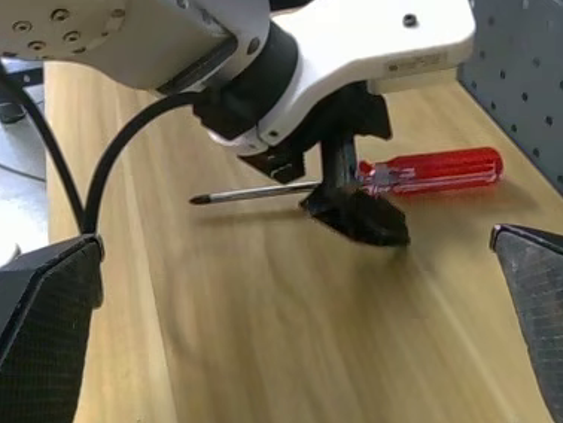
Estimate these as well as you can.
- Depth reading at pixel (288, 125)? Answer in millimeters. Tell me briefly.
- 243 mm, roughly.
- nearer the camera? pixel (349, 84) or pixel (63, 14)
Tell me briefly.
- pixel (63, 14)
- Give me the range from the camera to pixel (496, 362). Answer in millimeters. Tell me briefly.
- Looks like 278 mm.
- Looking at this photo, what's the depth of pixel (478, 99)? Answer in millimeters. Tell me briefly.
- Somewhere near 406 mm.
- How far would I have to move to get from pixel (478, 99) to pixel (63, 14) in a straight line? Answer in millimeters. Tell me briefly.
- It's about 303 mm.
- Quick one: depth of pixel (128, 227)? Answer in millimeters. Tell me briefly.
- About 339 mm.
- Could you check if pixel (374, 337) is closer to the camera than 160 mm? (Y/N)
- N
- Pixel (496, 362) and pixel (349, 84): distance? Answer in millimeters. Tell me briefly.
- They're about 145 mm apart.
